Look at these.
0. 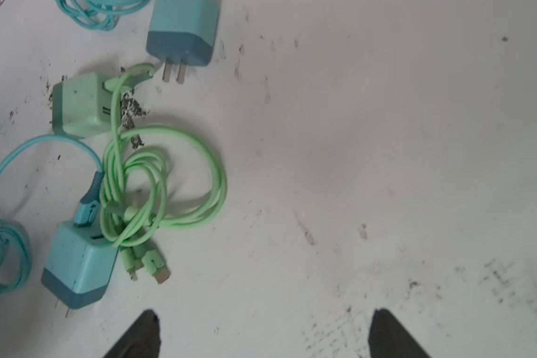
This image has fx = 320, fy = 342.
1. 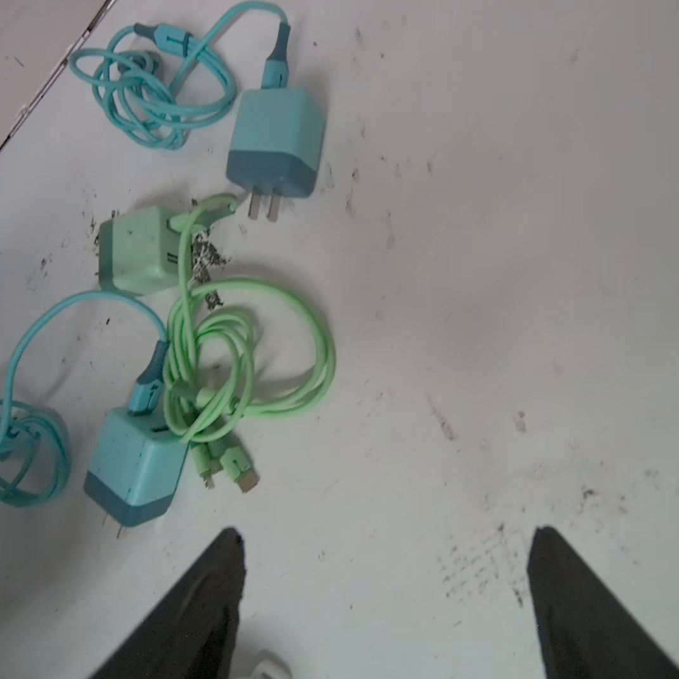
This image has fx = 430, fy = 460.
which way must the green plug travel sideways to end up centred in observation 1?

Right.

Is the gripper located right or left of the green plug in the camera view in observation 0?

Right.

